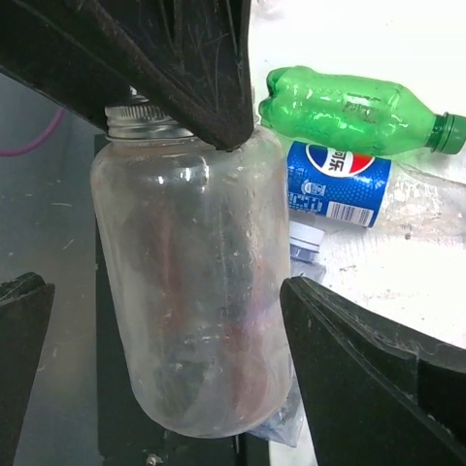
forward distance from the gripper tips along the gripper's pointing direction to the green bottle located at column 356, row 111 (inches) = 8.1
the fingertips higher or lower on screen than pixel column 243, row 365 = higher
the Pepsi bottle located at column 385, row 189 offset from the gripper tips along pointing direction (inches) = 5.6
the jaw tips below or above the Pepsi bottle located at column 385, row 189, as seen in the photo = below
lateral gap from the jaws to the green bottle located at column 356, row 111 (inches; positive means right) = 5.9
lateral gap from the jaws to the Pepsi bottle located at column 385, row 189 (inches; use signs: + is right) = 6.3
